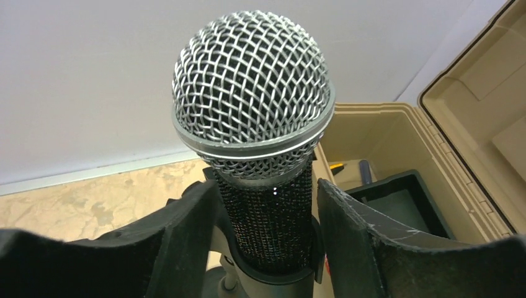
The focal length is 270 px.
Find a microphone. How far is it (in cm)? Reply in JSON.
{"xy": [252, 111], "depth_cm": 8.0}
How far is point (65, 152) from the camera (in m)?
0.460
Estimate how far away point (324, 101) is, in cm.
8.8
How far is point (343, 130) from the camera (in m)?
0.514
